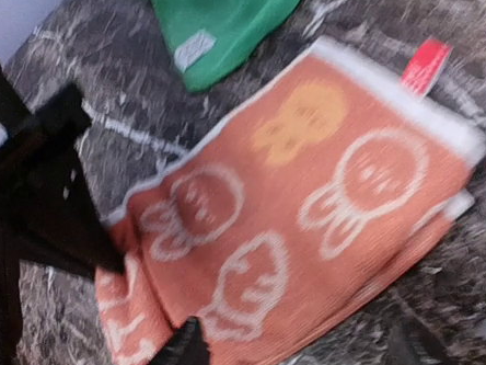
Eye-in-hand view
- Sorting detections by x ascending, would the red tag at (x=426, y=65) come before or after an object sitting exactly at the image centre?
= after
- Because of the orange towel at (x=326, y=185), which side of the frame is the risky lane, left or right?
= right
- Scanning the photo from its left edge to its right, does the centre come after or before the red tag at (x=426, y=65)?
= before
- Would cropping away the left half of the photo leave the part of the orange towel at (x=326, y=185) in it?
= yes
